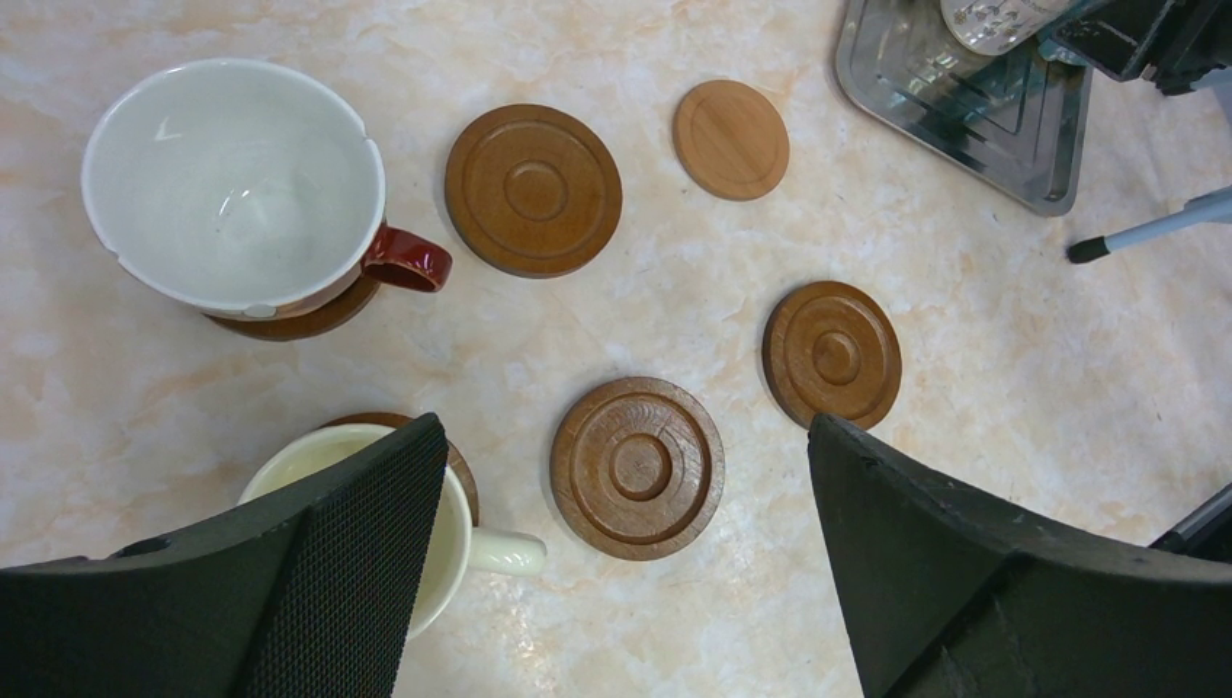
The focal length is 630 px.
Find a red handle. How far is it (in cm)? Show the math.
Location: (408, 262)
Edges: (371, 245), (445, 280)
Size in pixels = sqrt((445 - 371)**2 + (280 - 245)**2) = 82 px
True size ~ 3.5 cm
Depth = focal length * true size / size in pixels = 630 * 3.5 / 82 = 26.9 cm
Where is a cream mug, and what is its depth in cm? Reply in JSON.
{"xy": [233, 170], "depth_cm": 31.0}
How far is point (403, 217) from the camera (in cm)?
36.7
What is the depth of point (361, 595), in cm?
10.1
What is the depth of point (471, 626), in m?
0.343
